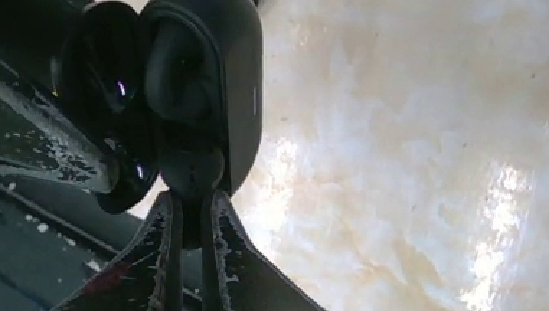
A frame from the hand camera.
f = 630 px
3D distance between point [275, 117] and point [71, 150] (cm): 22
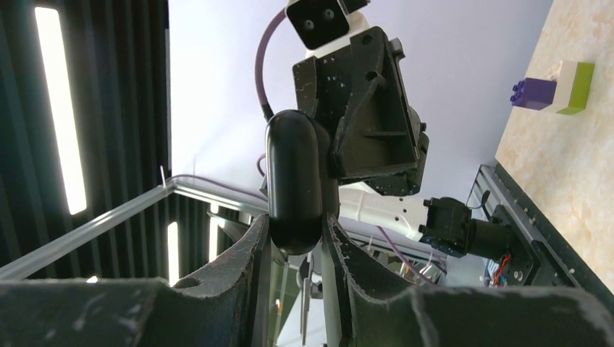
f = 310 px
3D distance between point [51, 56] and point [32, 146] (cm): 55
